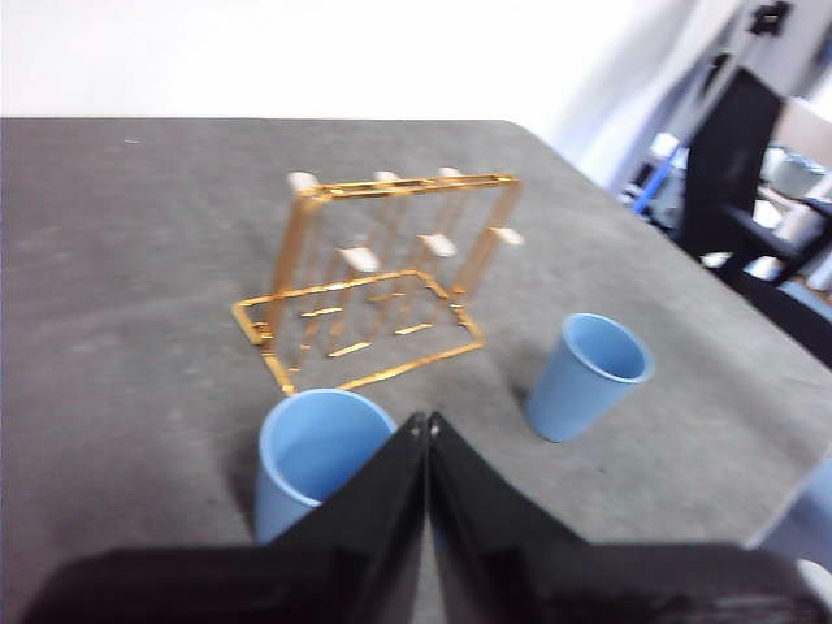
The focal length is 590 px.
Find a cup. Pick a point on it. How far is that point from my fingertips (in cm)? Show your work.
Where the fingertips would meet: at (425, 431), depth ≈ 13.3 cm
Cup: at (573, 371), depth ≈ 49.4 cm
Ahead = object depth - fingertip depth = 49.4 - 13.3 = 36.1 cm
Right of the fingertips ≈ 12.4 cm
Down from the fingertips ≈ 2.2 cm
Total distance = √(ahead² + right² + down²) = √(36.1² + 12.4² + 2.2²) = 38.2 cm
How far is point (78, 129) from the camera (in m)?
0.65
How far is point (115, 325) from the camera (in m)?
0.49
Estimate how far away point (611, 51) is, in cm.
121.3
